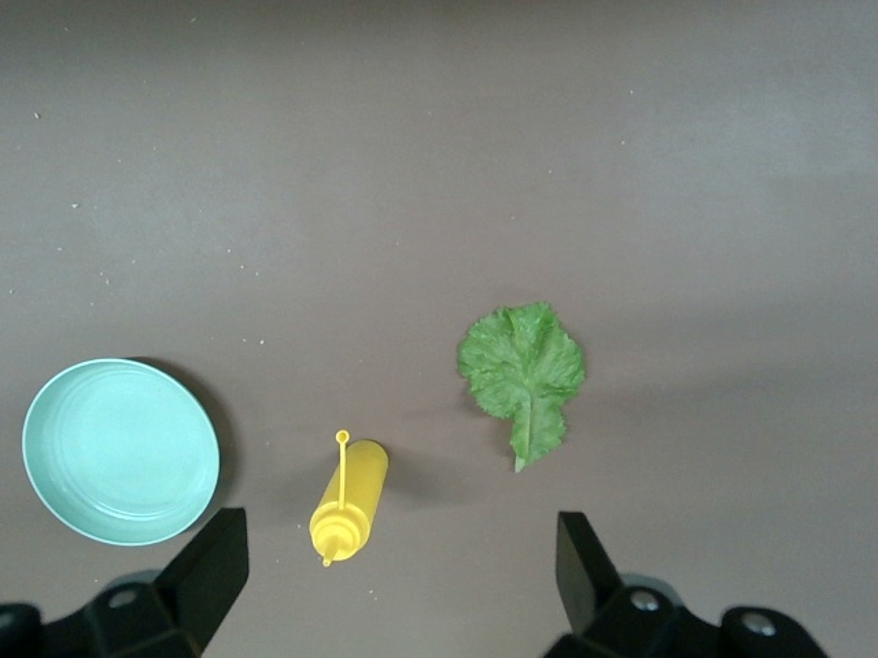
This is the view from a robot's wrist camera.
What is the Euclidean distance from the gripper fingertips to the yellow squeeze bottle seen at (339, 527)? Tell me briefly. Close to 10.4 inches.
What is the Euclidean distance from the gripper fingertips to the lettuce leaf seen at (523, 366)? Tell me briefly. Close to 14.4 inches.
